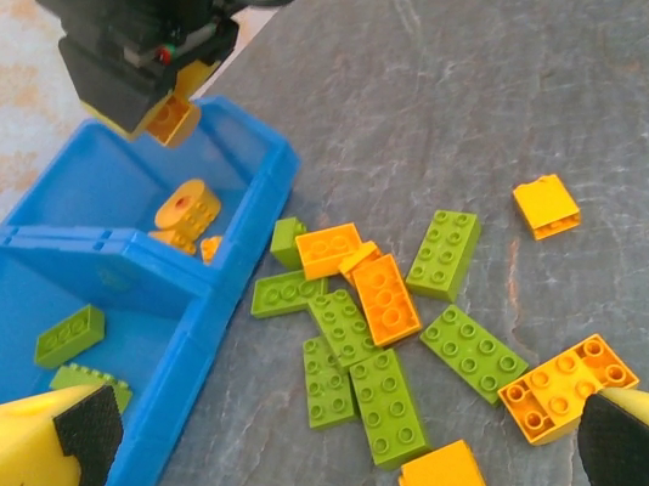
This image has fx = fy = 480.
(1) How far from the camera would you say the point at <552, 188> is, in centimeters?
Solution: Approximately 32.5 cm.
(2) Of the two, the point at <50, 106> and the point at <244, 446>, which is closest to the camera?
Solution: The point at <244, 446>.
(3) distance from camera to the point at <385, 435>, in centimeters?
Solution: Approximately 27.8 cm.
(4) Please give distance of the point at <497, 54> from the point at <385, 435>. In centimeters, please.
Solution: Approximately 37.1 cm.
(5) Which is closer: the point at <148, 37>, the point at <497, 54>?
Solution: The point at <148, 37>.
